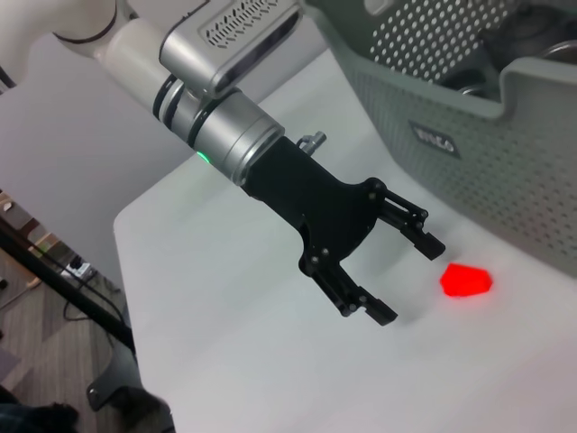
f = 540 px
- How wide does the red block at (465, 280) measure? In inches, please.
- Probably around 1.0 inches.
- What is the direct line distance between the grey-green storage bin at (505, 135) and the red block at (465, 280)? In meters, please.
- approx 0.136 meters
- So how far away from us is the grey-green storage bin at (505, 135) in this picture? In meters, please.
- Roughly 0.313 meters from the viewpoint.
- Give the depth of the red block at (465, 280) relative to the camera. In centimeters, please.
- It's 41.1 centimeters away.
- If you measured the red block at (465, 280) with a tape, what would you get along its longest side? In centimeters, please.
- I'd say 3.8 centimeters.
